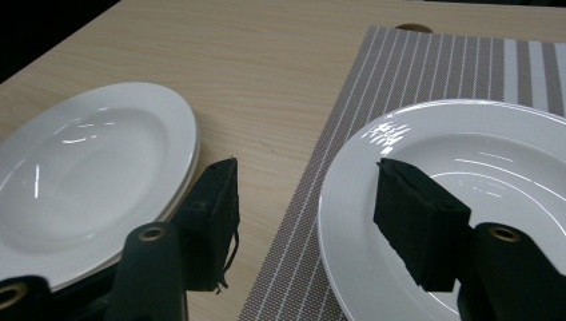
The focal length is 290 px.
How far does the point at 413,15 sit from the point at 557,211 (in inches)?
11.64

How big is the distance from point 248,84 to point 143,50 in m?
0.206

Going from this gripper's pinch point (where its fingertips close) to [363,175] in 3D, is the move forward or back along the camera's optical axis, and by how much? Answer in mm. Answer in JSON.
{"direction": "forward", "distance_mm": 99}

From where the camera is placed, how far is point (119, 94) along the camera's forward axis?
0.992ft

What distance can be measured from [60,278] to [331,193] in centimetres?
18.7

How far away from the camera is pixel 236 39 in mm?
412

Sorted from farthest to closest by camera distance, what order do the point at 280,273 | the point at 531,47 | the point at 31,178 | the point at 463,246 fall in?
the point at 531,47
the point at 31,178
the point at 280,273
the point at 463,246

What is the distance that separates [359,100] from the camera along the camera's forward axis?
0.302m

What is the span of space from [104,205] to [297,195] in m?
0.170

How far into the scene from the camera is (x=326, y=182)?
20.6 cm

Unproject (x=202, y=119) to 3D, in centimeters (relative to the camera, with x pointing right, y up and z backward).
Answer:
(-8.9, 4.5, -32.1)

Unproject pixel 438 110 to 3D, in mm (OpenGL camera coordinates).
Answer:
(126, 40, -234)

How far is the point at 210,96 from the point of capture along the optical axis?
344 mm

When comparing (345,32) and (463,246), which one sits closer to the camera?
(463,246)

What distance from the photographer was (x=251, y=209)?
0.803 feet

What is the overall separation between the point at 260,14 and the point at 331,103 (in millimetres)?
235

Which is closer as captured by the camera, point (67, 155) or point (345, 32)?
point (67, 155)

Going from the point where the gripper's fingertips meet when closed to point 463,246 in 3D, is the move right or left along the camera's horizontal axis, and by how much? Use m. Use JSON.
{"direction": "right", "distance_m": 0.034}

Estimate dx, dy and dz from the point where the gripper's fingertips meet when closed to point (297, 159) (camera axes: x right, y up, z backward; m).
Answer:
(0.005, 0.007, -0.156)

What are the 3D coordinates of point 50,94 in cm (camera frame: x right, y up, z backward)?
(-32.5, 9.2, -40.2)

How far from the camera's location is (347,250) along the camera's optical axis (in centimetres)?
17.9

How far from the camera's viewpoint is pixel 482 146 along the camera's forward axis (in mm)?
223

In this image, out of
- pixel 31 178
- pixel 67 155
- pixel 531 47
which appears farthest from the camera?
pixel 531 47

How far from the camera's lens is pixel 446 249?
0.224ft

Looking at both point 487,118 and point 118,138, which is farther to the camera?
point 118,138

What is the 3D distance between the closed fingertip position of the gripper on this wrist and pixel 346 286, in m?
0.088
